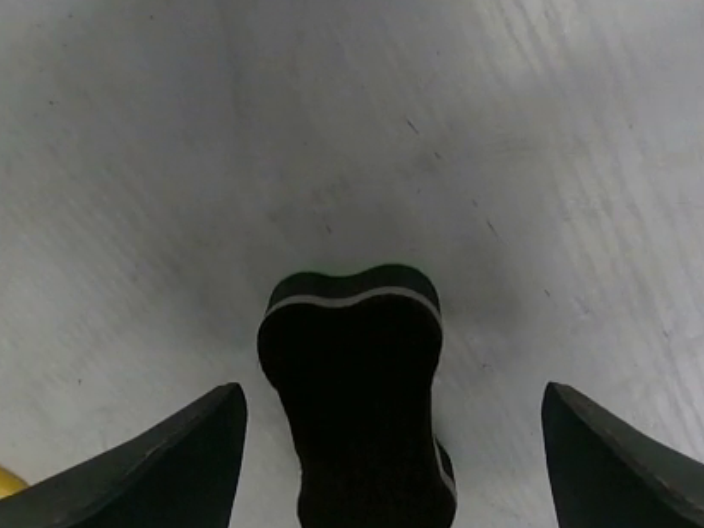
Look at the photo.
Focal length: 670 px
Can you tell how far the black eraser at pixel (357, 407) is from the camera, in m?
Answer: 0.15
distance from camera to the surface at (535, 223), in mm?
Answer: 146
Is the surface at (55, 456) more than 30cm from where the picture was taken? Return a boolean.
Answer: false
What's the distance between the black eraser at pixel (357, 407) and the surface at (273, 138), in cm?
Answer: 6
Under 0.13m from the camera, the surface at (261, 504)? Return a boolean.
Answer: false
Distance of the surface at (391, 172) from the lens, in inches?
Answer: 6
